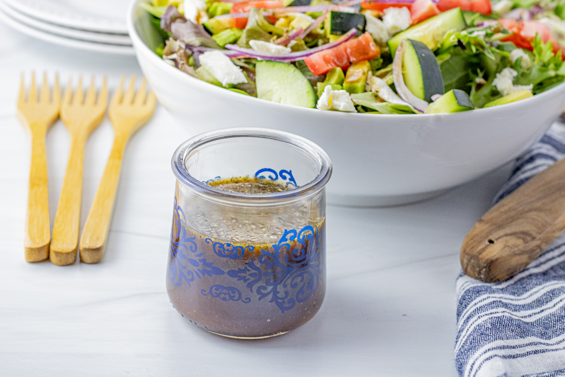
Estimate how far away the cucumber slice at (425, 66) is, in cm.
63.6
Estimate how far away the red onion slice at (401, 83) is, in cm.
64.5
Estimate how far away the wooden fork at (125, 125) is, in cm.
69.4
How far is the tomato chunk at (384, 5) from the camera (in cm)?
69.7
